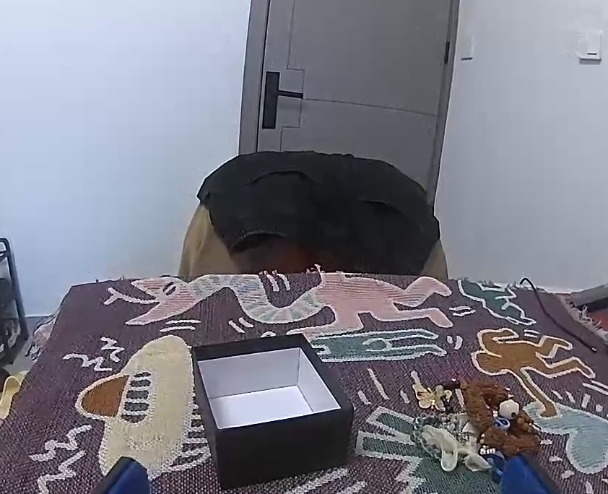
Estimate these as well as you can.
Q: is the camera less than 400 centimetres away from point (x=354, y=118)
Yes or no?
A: yes
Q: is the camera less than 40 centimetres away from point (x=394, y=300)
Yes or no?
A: no
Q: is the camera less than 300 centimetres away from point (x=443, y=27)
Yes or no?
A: yes
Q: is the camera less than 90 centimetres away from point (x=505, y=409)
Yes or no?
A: yes
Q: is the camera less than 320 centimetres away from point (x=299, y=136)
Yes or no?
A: yes
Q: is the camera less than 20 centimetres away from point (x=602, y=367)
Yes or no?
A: no
